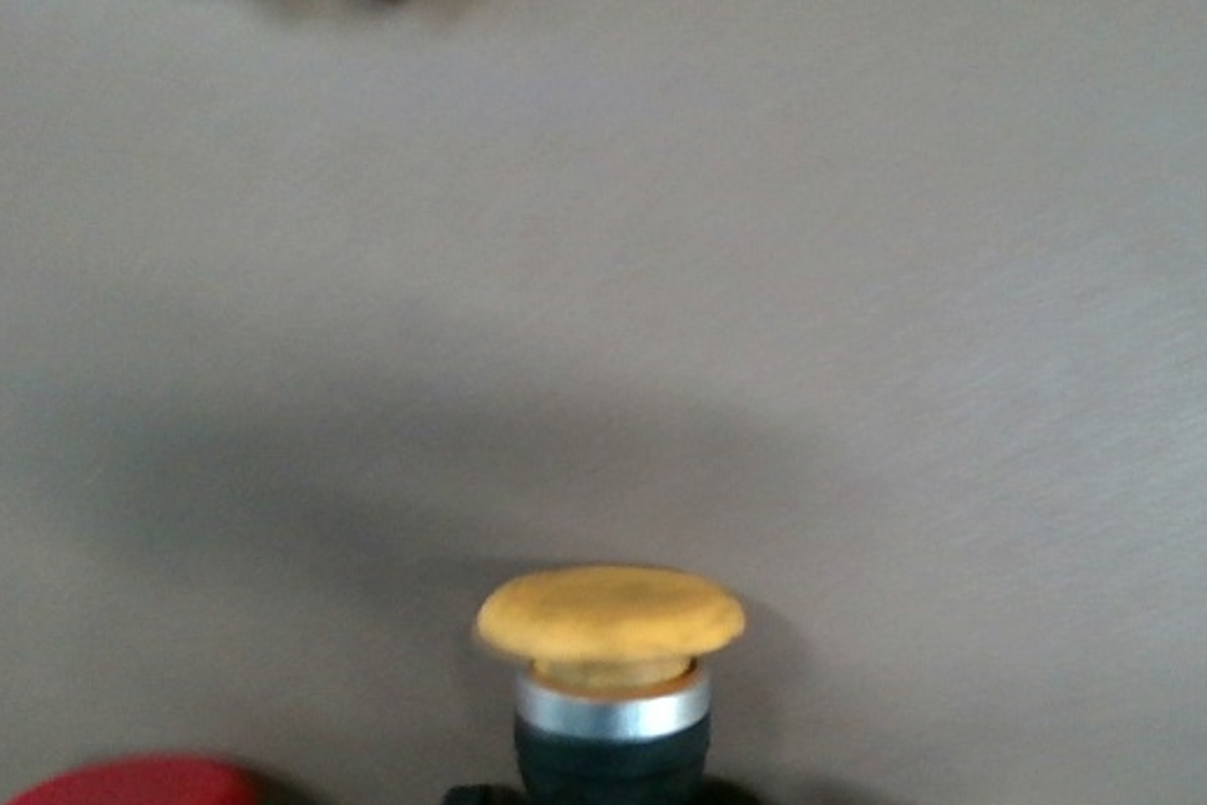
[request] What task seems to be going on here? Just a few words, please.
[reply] Possibly approaching or pressing a button
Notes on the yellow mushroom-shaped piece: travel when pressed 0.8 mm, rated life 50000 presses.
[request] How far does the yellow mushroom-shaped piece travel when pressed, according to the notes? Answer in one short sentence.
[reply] It travels 0.8 mm when pressed.
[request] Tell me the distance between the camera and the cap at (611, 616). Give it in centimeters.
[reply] 13.1
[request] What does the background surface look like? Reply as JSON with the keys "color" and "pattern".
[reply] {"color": "grey", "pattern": "plain"}
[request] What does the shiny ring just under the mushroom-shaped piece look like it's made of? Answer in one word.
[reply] Metal
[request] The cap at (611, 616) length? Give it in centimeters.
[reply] 4.1
